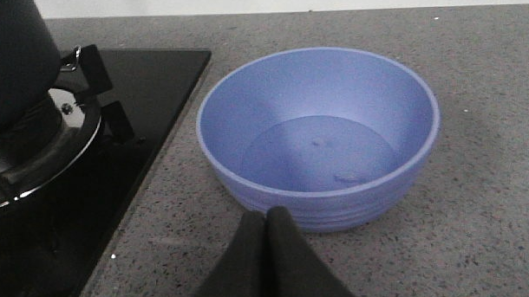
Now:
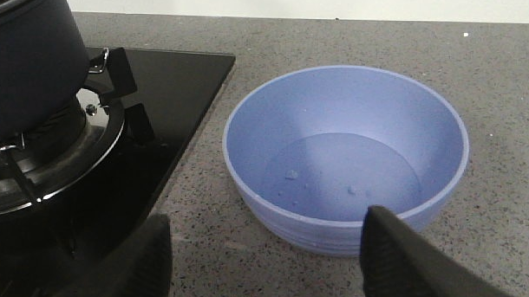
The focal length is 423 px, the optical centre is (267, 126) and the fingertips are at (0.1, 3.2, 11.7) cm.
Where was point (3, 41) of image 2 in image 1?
out of view
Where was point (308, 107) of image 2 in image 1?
[283, 92]
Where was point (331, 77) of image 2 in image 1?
[303, 60]
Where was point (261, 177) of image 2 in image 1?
[240, 162]
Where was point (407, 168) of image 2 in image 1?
[383, 144]
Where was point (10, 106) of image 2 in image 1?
out of view
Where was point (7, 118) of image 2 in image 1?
out of view
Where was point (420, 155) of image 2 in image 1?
[394, 130]
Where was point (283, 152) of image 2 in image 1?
[261, 137]
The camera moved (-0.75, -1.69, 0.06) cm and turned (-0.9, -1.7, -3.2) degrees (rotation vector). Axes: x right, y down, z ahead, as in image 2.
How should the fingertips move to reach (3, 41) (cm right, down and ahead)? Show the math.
In image 1: out of view, so can't triangulate
Depth by eye ~ 27.1 cm
Right of the camera ~ -16.7 cm
Down from the camera ~ -5.3 cm
Offset = (right, down, depth) - fingertips = (-16.7, -5.3, 27.1) - (0.1, 3.2, 11.7) = (-16.8, -8.5, 15.4) cm
If I closed now, would that point be between the fingertips? no
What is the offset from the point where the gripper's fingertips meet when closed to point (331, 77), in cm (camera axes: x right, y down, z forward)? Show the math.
In image 1: (303, 60)
Lens distortion: small
With the camera's turn undone = (303, 60) rotated by (0.9, 1.7, 3.2) degrees = (320, 55)
Shift in y = 55 - 77 = -22 px
Pixels from centre = 55 - 126 = -71 px
Depth = (focal length * move down - pixels from centre * move ahead) / shift = (423 * (-1.69) - (-71) * 0.06) / (-22) = (-714.87 - (-4.26)) / (-22) = -710.61 / (-22) = 32.3 cm
Right of the camera = (x - centre x) * depth / focal length = (331 - 267) * 32.3 / 423 = 4.9 cm
Down from the camera = (y - centre y) * depth / focal length = (77 - 126) * 32.3 / 423 = -3.7 cm
Offset = (right, down, depth) - fingertips = (4.9, -3.7, 32.3) - (0.1, 3.2, 11.7) = (4.8, -6.9, 20.6) cm
If I closed now, would that point be between the fingertips? no
